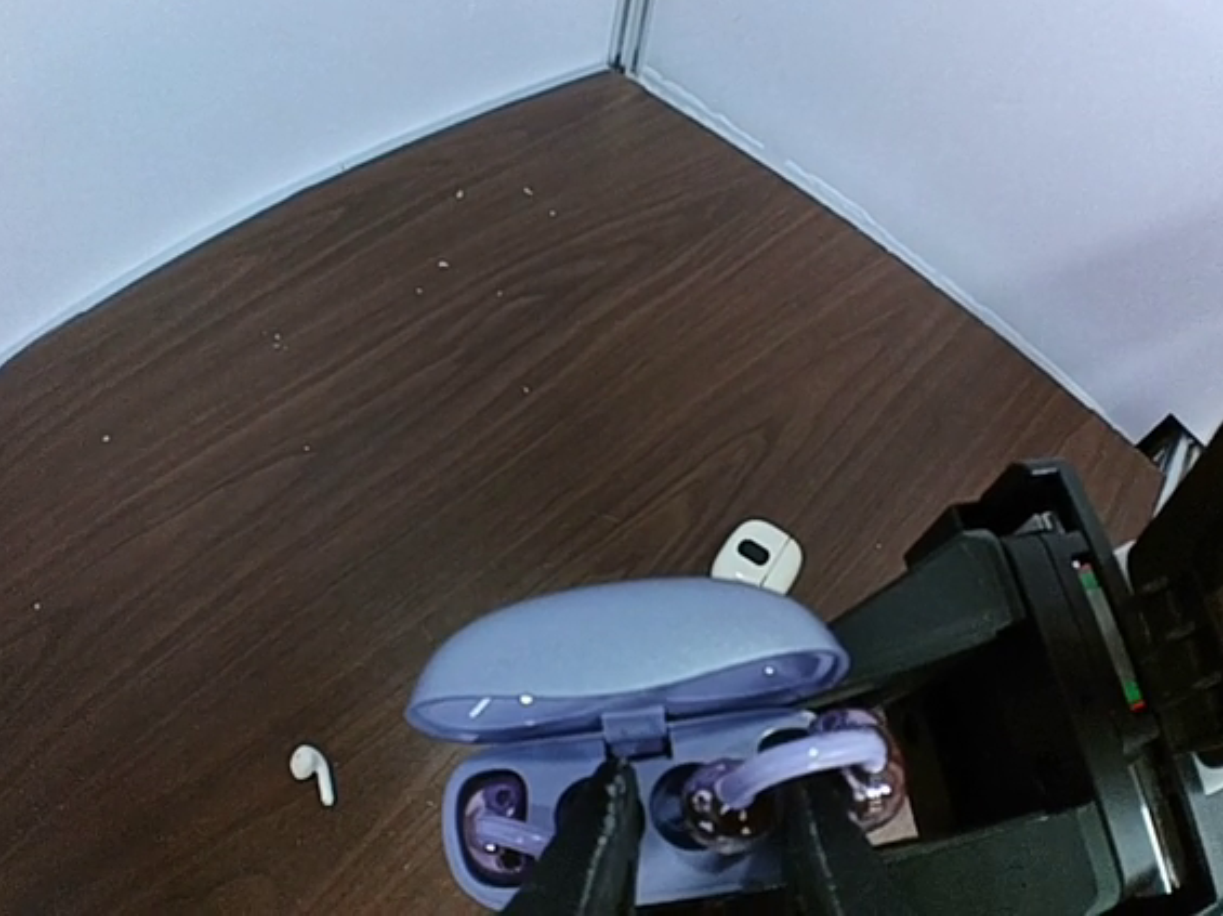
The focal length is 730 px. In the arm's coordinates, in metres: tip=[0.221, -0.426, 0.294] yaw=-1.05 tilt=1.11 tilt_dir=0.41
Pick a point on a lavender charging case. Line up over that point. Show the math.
Lavender charging case: at (667, 672)
Spot straight below the gripper: (711, 796)
Gap right in the picture: about -0.008 m
Gap up in the picture: about 0.014 m
Picture right, in the arm's axes = (cos(yaw), sin(yaw)) = (cos(-1.05), sin(-1.05)) = (0.498, -0.867)
Picture up, in the arm's axes = (-sin(yaw), cos(yaw)) = (0.867, 0.498)
Move = gap right * picture right + gap up * picture up = -0.008 * (0.498, -0.867) + 0.014 * (0.867, 0.498) = (0.008, 0.014) m
New position = tip + move = (0.221, -0.426) + (0.008, 0.014) = (0.229, -0.412) m
Distance to move = sqrt(0.008^2 + 0.014^2) = 0.016 m
Lined up already (within 0.02 m)? 0.016 < 0.02, so yes
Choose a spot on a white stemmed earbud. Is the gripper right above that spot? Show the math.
White stemmed earbud: at (306, 763)
Spot straight below the gripper: (711, 796)
Gap right in the picture: about -0.148 m
Gap up in the picture: about 0.034 m
Picture right, in the arm's axes = (cos(yaw), sin(yaw)) = (cos(-1.05), sin(-1.05)) = (0.498, -0.867)
Picture up, in the arm's axes = (-sin(yaw), cos(yaw)) = (0.867, 0.498)
Move = gap right * picture right + gap up * picture up = -0.148 * (0.498, -0.867) + 0.034 * (0.867, 0.498) = (-0.044, 0.145) m
New position = tip + move = (0.221, -0.426) + (-0.044, 0.145) = (0.177, -0.281) m
Distance to move = sqrt((-0.044)^2 + 0.145^2) = 0.152 m
Lined up (within 0.02 m)? 0.152 >= 0.02, so no
